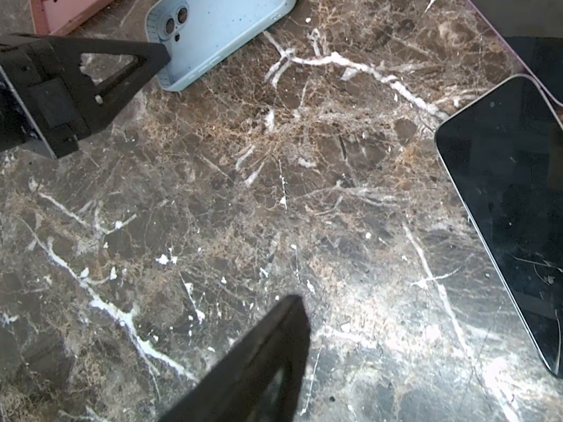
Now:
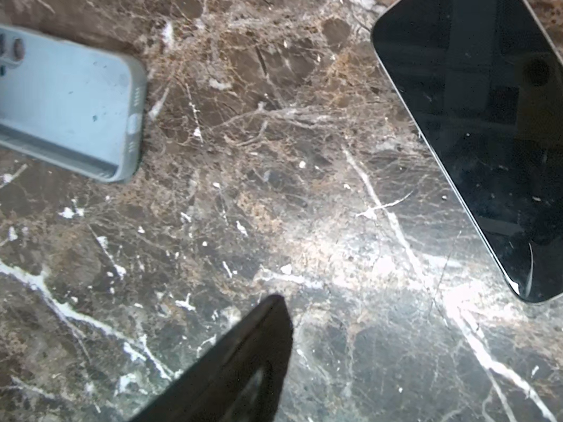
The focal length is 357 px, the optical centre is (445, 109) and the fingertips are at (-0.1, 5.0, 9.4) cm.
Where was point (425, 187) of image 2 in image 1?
[471, 264]
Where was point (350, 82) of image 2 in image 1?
[413, 171]
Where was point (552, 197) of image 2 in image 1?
out of view
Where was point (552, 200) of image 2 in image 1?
out of view
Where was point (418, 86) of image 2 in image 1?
[470, 179]
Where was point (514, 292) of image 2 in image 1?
[546, 368]
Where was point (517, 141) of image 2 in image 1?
[551, 233]
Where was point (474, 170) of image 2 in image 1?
[514, 254]
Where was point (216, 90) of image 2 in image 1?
[303, 167]
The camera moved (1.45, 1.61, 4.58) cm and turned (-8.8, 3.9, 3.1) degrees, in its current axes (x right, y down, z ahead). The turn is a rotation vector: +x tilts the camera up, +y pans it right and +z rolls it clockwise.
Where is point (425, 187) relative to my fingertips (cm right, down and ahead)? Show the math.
Same point in image 1: (471, 264)
Lens distortion: small
Corrected for the turn = (471, 264) rotated by (8.8, -3.9, -3.1) degrees = (452, 201)
Shift in x = 452 - 425 = 27 px
Pixels from centre = 452 - 445 = 7 px
Depth = (focal length · move right - pixels from centre · move ahead) / shift = (357 · 1.45 - 7 · 4.58) / 27 = (517.65 - 32.06) / 27 = 485.59 / 27 = 18.0 cm
Right of the camera ≈ -1.0 cm
Down from the camera ≈ 3.7 cm
Offset = (right, down, depth) - fingertips = (-1.0, 3.7, 18.0) - (-0.1, 5.0, 9.4) = (-0.9, -1.3, 8.6) cm
Between the fingers? no
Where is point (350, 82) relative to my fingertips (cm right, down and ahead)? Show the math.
Same point in image 1: (413, 171)
Lens distortion: small
Corrected for the turn = (413, 171) rotated by (8.8, -3.9, -3.1) degrees = (391, 118)
Shift in x = 391 - 350 = 41 px
Pixels from centre = 391 - 445 = -54 px
Depth = (focal length · move right - pixels from centre · move ahead) / shift = (357 · 1.45 - (-54) · 4.58) / 41 = (517.65 - (-247.32)) / 41 = 764.97 / 41 = 18.7 cm
Right of the camera = (x - centre x) · depth / focal length = (350 - 445) · 18.7 / 357 = -5.0 cm
Down from the camera = (y - centre y) · depth / focal length = (82 - 109) · 18.7 / 357 = -1.4 cm
Offset = (right, down, depth) - fingertips = (-5.0, -1.4, 18.7) - (-0.1, 5.0, 9.4) = (-4.9, -6.4, 9.3) cm
Between the fingers? no
